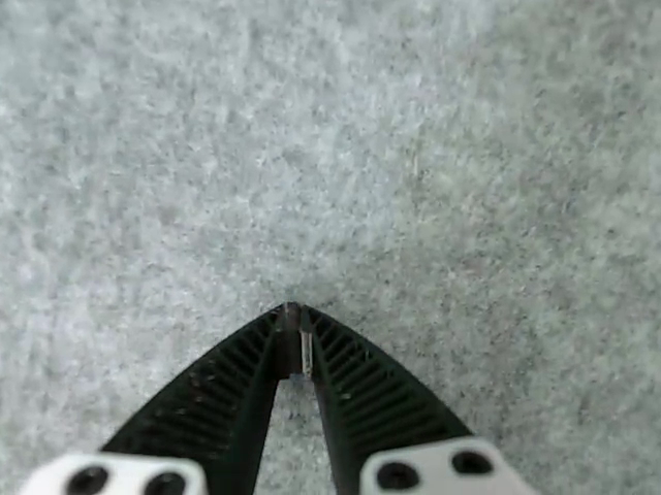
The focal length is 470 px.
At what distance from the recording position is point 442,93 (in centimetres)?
11.3

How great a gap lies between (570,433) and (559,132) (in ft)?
0.253

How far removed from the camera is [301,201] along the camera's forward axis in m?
0.116

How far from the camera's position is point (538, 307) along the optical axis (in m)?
0.118

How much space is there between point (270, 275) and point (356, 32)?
6.2 centimetres

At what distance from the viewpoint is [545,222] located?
0.381ft

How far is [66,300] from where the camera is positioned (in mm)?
118

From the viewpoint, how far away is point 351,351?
0.103m

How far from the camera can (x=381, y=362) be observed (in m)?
0.099

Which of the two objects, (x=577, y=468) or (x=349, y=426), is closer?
(x=349, y=426)

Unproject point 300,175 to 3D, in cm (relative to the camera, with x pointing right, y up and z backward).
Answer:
(-0.5, 1.6, -11.5)

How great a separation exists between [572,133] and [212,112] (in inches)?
3.43

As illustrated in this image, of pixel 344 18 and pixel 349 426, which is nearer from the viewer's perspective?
pixel 349 426

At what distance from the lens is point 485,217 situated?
0.116m

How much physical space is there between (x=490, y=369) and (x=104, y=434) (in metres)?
0.100

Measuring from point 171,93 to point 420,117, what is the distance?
60 millimetres

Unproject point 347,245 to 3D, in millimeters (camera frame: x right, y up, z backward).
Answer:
(7, -1, -117)

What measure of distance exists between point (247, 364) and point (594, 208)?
0.091 m

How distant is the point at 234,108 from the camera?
0.372 feet

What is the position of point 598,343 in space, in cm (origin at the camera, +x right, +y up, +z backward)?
(7.1, -2.6, -11.9)
